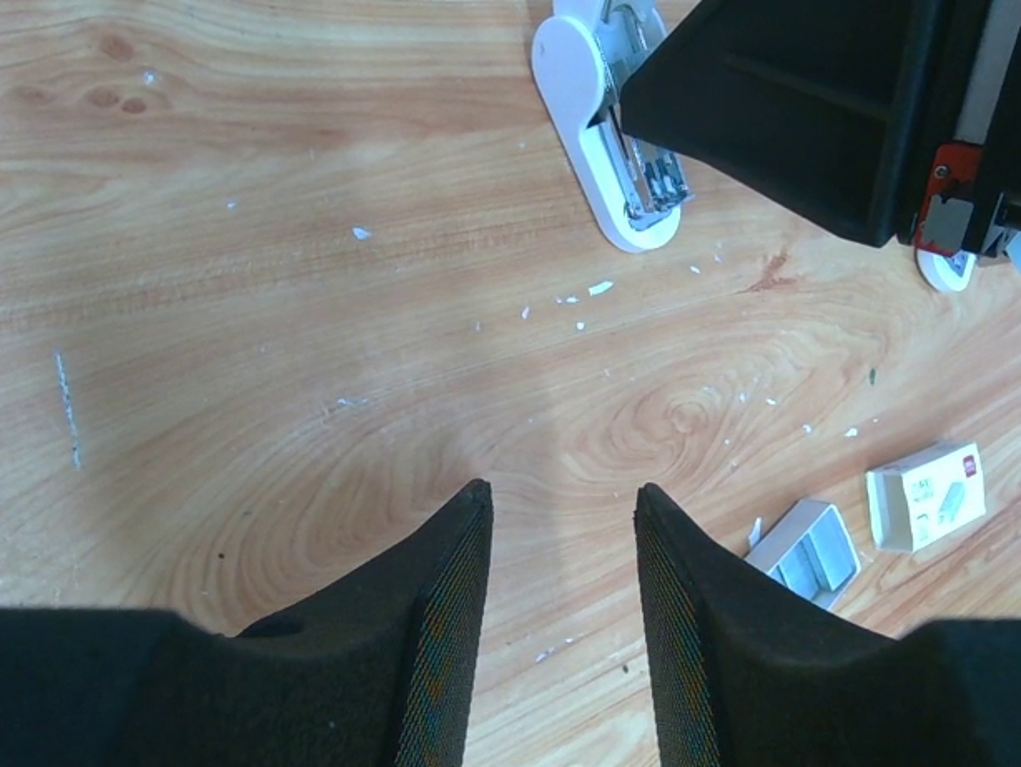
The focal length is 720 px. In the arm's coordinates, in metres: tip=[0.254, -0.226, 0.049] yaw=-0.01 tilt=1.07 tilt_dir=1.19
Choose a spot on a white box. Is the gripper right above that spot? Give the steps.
White box: at (922, 489)
Spot straight below the gripper: (472, 488)
Gap right in the image ~ 0.178 m
Gap up in the image ~ -0.001 m
Image right, in the arm's axes = (cos(yaw), sin(yaw)) = (cos(-0.01), sin(-0.01)) = (1.000, -0.010)
Image up, in the arm's axes = (-sin(yaw), cos(yaw)) = (0.010, 1.000)
Move = gap right * image right + gap up * image up = 0.178 * (1.000, -0.010) + (-0.001) * (0.010, 1.000) = (0.178, -0.003) m
New position = tip + move = (0.254, -0.226) + (0.178, -0.003) = (0.432, -0.229) m
Length of the move = sqrt(0.178**2 + (-0.003)**2) = 0.178 m
Lined up (within 0.02 m)? 0.178 >= 0.02, so no
